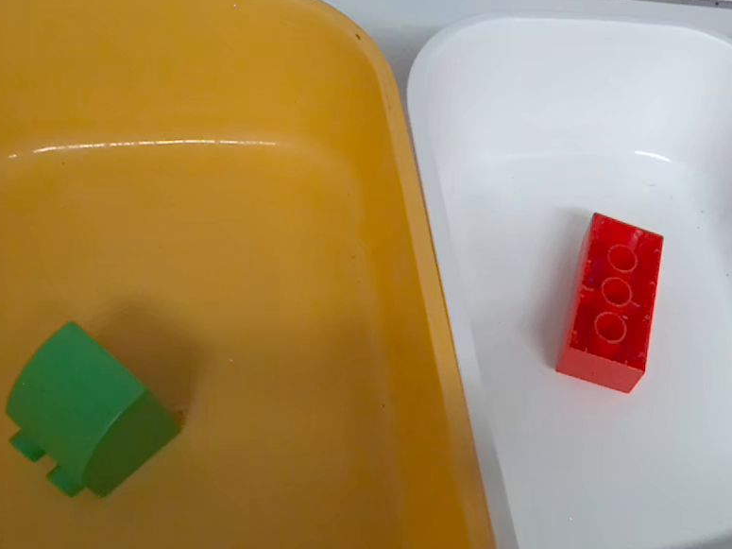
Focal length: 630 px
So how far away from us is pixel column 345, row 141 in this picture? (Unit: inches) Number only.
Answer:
10.9
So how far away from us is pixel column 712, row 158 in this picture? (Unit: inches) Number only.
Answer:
11.0
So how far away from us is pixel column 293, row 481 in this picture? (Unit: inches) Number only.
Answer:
8.9
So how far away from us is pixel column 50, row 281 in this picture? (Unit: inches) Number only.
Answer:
10.6
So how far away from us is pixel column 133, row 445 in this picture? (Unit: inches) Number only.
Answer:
8.7
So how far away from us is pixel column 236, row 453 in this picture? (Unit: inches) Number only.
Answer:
9.2
